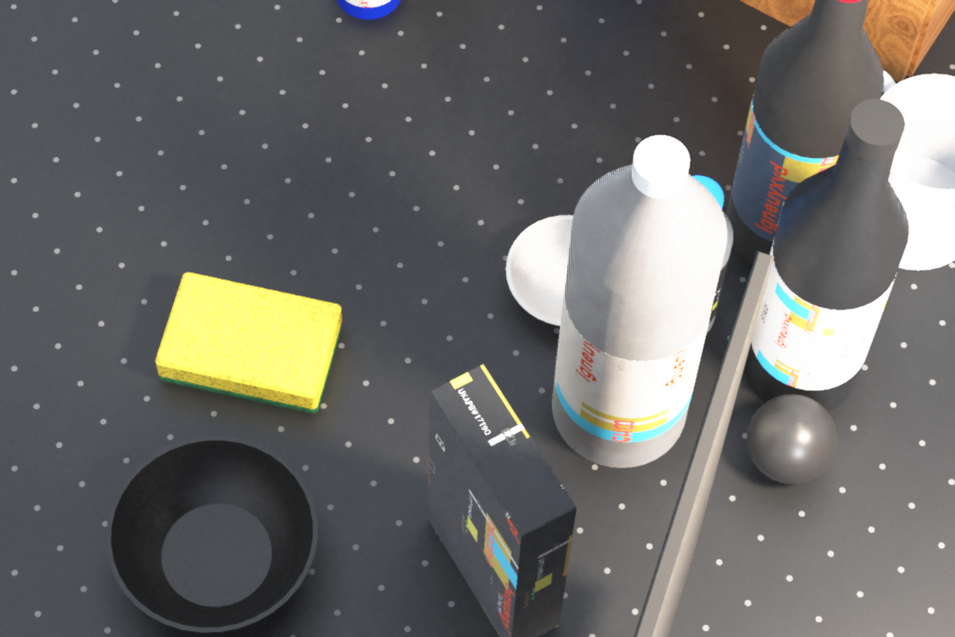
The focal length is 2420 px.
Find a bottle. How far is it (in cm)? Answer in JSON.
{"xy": [636, 307], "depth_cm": 135.6}
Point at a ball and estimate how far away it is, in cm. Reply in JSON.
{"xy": [792, 439], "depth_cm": 150.6}
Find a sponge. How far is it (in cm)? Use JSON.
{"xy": [250, 342], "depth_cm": 155.9}
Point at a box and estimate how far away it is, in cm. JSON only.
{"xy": [497, 506], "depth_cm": 134.2}
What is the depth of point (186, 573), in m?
1.510
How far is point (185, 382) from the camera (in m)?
1.569
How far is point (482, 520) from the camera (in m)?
1.392
